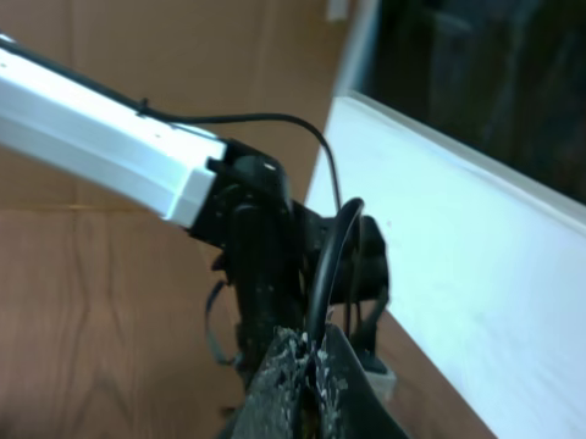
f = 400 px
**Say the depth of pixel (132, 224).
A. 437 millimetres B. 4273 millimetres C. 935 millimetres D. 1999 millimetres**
C.

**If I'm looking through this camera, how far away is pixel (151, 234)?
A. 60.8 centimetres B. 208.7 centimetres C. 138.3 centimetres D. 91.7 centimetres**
D.

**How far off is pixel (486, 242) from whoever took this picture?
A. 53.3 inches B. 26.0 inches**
B.

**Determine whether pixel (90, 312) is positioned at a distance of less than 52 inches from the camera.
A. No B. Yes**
B.

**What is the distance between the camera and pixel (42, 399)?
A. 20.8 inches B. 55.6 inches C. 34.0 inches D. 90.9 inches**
A.

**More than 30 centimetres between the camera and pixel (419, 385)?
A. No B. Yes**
B.

